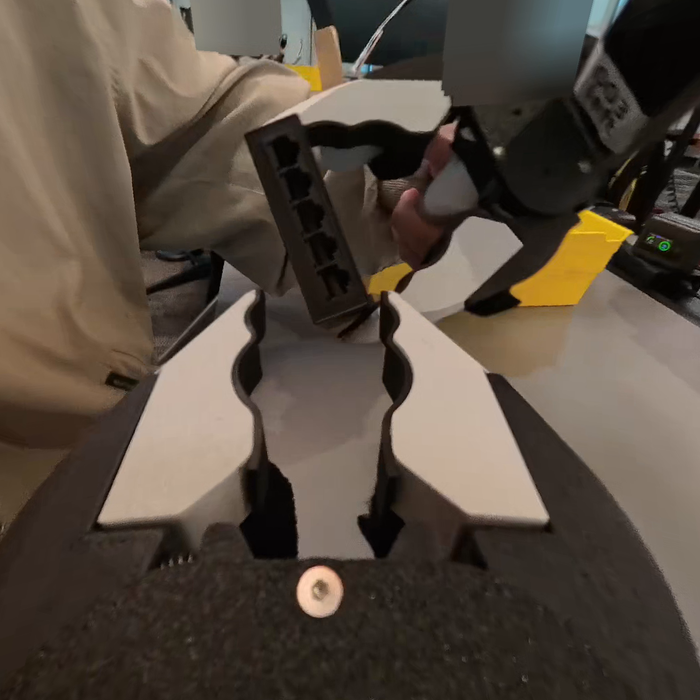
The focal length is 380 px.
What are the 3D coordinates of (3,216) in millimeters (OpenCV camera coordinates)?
(-194, -75, 194)

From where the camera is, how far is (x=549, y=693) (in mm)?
45

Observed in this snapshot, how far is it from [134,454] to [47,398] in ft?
0.682

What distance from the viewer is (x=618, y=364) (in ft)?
1.349

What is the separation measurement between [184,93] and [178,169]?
0.054 m

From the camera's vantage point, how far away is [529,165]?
0.570ft

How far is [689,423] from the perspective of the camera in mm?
352

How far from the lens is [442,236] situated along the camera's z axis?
177 millimetres

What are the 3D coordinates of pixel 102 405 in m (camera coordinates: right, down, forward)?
(-0.174, 0.038, 0.254)

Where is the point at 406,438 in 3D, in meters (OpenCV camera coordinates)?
(0.011, 0.017, 0.078)

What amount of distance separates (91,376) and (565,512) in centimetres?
28.8

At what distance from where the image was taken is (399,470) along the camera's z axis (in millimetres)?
72

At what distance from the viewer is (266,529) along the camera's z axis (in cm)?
23.2

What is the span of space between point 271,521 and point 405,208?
210 mm

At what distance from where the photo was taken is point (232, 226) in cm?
31.2

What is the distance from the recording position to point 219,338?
10.4 cm

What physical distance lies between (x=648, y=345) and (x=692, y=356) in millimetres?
41

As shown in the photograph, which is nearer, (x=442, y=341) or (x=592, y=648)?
(x=592, y=648)

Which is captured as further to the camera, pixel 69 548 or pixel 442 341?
pixel 442 341

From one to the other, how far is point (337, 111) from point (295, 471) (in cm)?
22.0

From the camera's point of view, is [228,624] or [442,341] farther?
[442,341]
